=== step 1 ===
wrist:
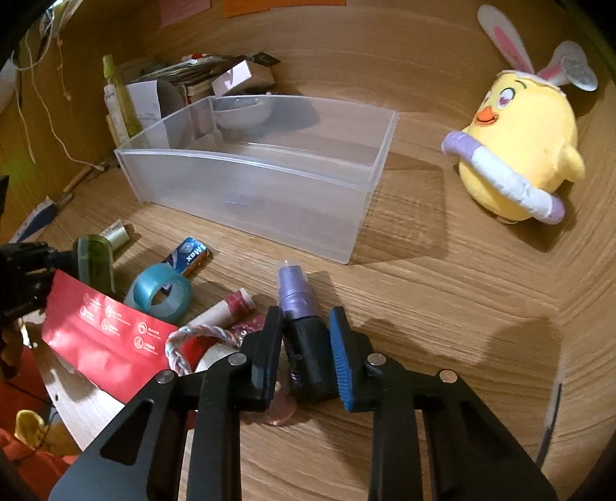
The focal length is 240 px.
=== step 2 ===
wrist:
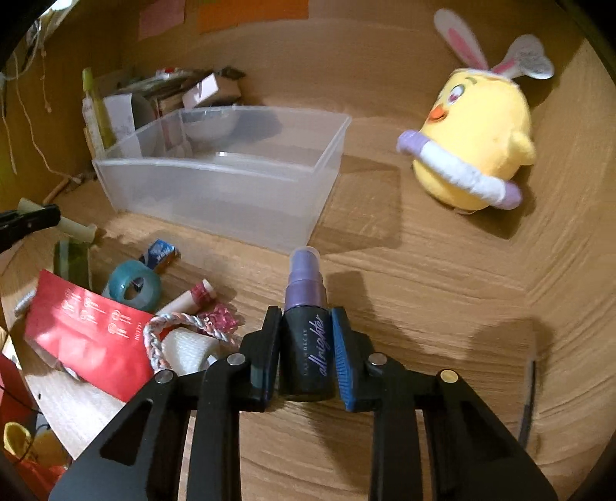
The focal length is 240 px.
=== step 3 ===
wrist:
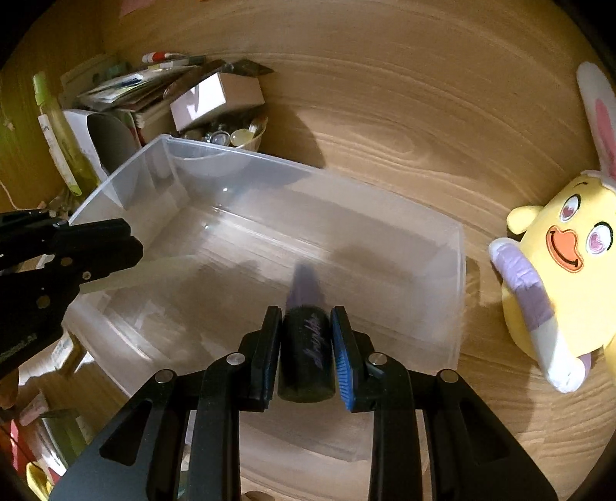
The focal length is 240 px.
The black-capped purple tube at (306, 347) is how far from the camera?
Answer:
3.8 inches
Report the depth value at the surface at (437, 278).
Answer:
5.4 inches
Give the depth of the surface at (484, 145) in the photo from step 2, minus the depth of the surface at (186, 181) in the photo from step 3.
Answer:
-2.1 inches
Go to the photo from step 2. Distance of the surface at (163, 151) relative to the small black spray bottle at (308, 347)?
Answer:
13.0 inches
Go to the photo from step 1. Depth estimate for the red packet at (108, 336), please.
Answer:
3.6 inches
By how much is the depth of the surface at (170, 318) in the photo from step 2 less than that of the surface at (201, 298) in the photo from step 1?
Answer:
1.9 inches
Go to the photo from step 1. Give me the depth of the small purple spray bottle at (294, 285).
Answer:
5.7 inches
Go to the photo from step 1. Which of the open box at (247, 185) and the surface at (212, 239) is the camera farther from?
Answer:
The surface at (212, 239)
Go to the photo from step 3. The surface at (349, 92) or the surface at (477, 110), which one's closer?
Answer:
The surface at (477, 110)
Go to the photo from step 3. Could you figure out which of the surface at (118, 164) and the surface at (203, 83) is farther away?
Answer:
The surface at (118, 164)
